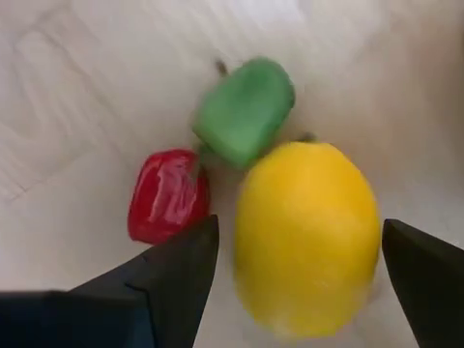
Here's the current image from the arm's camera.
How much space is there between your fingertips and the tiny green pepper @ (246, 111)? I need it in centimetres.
4.5cm

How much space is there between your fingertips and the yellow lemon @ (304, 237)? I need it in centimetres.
2.4cm

